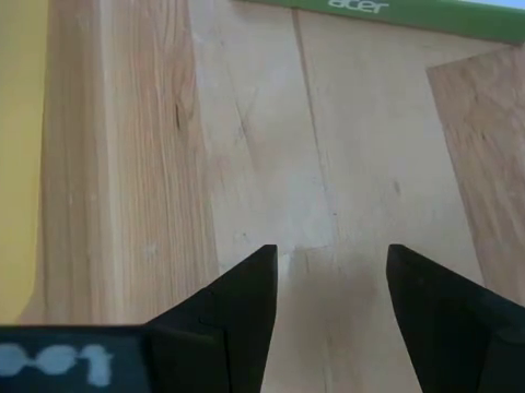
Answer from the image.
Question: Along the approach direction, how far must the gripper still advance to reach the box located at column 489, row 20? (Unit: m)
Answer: 0.04m more.

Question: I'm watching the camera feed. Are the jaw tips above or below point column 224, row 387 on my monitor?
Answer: In the image, the jaw tips are above point column 224, row 387.

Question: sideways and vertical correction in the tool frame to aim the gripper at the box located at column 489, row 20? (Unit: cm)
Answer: It's 5cm right and 7cm up in the gripper's frame.

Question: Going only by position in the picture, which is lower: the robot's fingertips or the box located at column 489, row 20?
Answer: In the picture, the robot's fingertips appear lower than the box located at column 489, row 20.

